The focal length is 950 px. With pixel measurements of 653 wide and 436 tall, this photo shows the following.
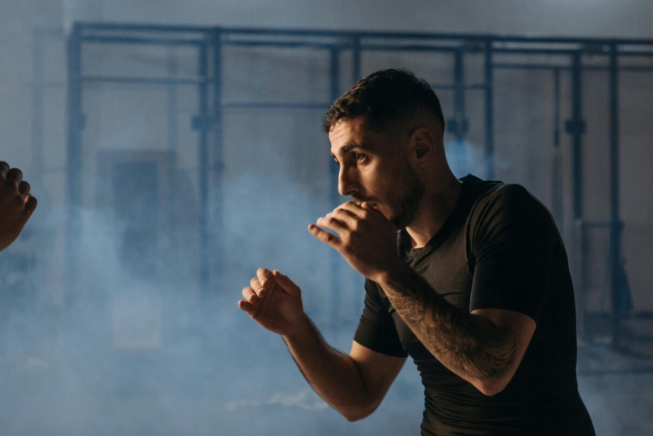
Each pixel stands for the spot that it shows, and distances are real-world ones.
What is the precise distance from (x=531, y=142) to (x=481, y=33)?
1.07m

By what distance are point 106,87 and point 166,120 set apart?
1.76 ft

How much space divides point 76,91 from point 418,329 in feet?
20.3

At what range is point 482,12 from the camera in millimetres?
8365

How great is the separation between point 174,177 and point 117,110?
2.29 feet

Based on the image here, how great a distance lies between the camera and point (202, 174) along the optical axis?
715 centimetres

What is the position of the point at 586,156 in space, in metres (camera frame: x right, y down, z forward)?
(2.36, -0.56, 8.53)

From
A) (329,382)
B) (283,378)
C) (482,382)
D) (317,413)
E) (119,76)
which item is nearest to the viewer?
(482,382)

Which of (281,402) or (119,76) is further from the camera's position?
(119,76)

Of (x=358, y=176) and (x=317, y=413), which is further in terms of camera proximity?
(x=317, y=413)

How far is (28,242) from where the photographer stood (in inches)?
278

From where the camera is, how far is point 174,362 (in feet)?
23.1

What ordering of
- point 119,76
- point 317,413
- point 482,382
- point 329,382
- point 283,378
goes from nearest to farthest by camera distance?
1. point 482,382
2. point 329,382
3. point 317,413
4. point 283,378
5. point 119,76

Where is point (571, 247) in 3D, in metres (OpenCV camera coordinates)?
(2.12, 0.25, 8.16)

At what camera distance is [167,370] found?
683cm

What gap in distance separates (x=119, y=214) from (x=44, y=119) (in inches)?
37.0

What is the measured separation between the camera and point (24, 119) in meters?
7.52

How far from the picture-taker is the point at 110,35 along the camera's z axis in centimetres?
748

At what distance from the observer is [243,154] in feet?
26.0

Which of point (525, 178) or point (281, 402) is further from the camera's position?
point (525, 178)

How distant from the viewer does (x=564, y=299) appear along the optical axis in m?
1.62

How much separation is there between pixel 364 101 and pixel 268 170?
6.27m

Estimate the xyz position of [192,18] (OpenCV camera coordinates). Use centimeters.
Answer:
(-110, -166, 792)
